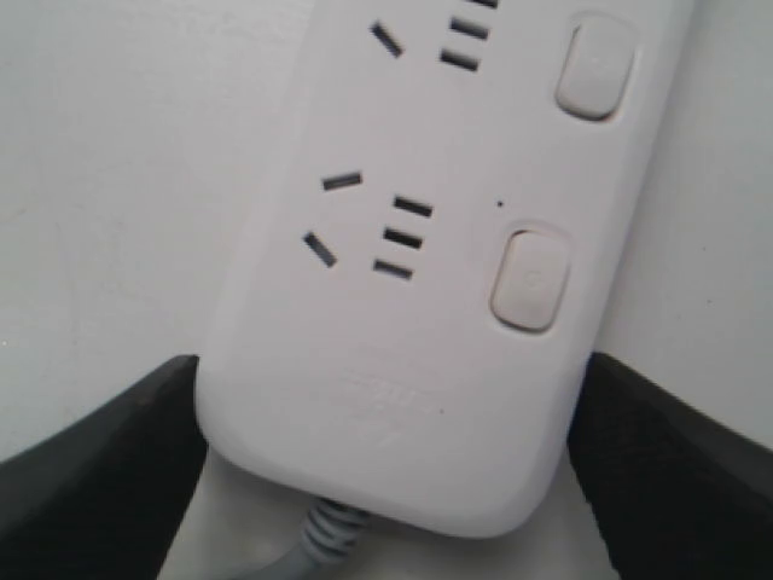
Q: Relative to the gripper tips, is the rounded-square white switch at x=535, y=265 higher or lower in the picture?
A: The rounded-square white switch at x=535, y=265 is higher in the picture.
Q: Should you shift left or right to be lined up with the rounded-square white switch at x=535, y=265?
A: Pretty sure it's right.
